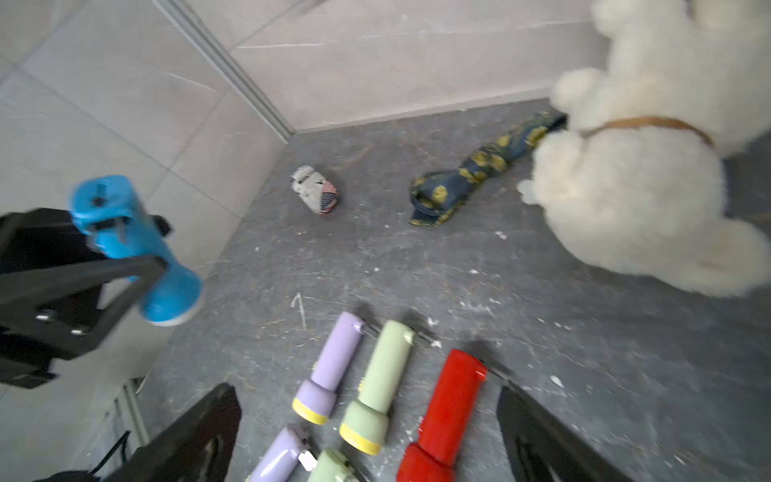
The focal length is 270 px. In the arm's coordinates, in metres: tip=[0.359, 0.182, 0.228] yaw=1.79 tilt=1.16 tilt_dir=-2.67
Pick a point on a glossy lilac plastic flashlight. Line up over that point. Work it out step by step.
Glossy lilac plastic flashlight: at (314, 399)
Where the gripper would land: (487, 432)
Gap right in the image ≈ -0.176 m
Gap up in the image ≈ 0.031 m
Image right, in the arm's axes = (cos(yaw), sin(yaw)) = (cos(1.79), sin(1.79)) = (-0.217, 0.976)
Image up, in the arm's axes = (-sin(yaw), cos(yaw)) = (-0.976, -0.217)
Move = gap right × image right + gap up × image up = -0.176 × (-0.217, 0.976) + 0.031 × (-0.976, -0.217) = (0.008, -0.179) m
New position = tip + move = (0.359, 0.182) + (0.008, -0.179) = (0.367, 0.003) m
Distance to move = √(0.008² + (-0.179)²) = 0.179 m
Lined up to begin with (within 0.02 m)? 0.179 ≥ 0.02, so no
